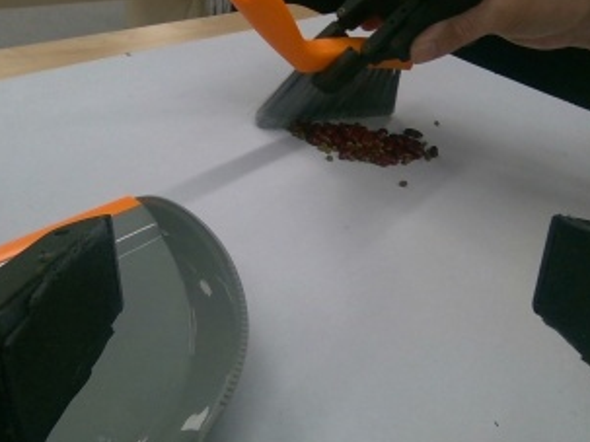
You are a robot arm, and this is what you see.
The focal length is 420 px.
The beans seen at (363, 143) are at a depth of 36.0 cm.
The dustpan seen at (170, 310) sits 20.3 cm from the camera.
The 3D distance between the dustpan seen at (170, 310) and the beans seen at (363, 143) comes to 22.5 cm.
The estimated depth of point (185, 53) from the camera is 43.8 cm.
By my estimate, point (386, 10) is 32.3 cm from the camera.
The distance between the lens and point (534, 211) is 33.7 cm.
The distance from point (213, 100) to point (483, 425) is 31.1 cm.
